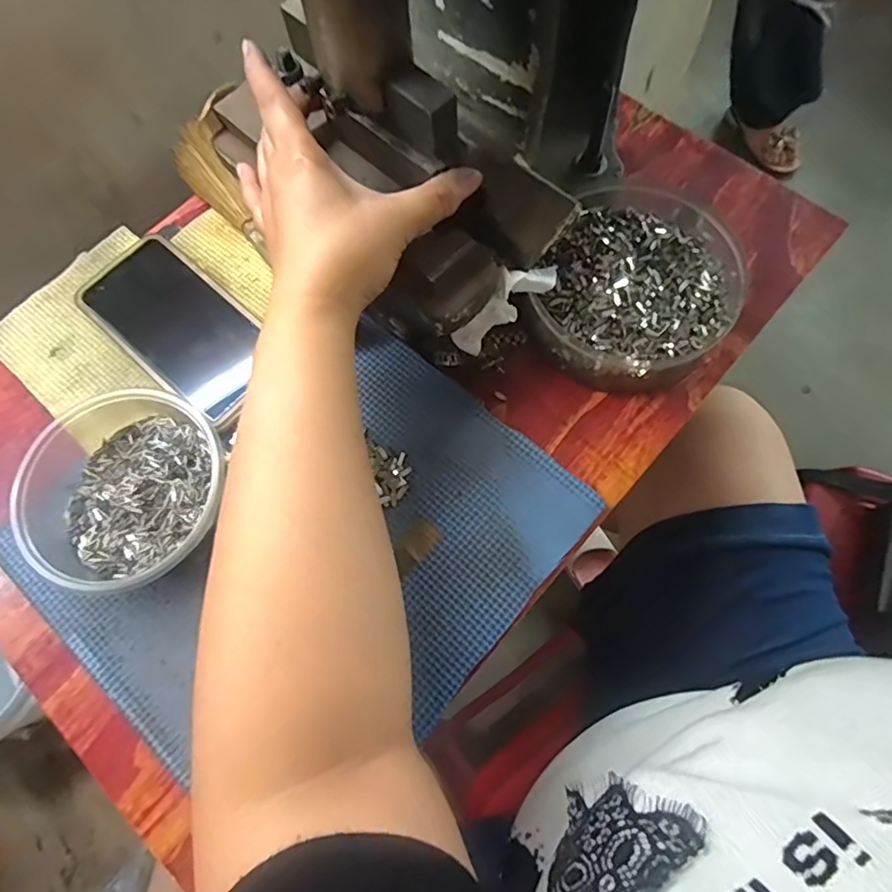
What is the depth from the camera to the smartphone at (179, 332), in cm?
37.3
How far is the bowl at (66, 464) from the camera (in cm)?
32.8
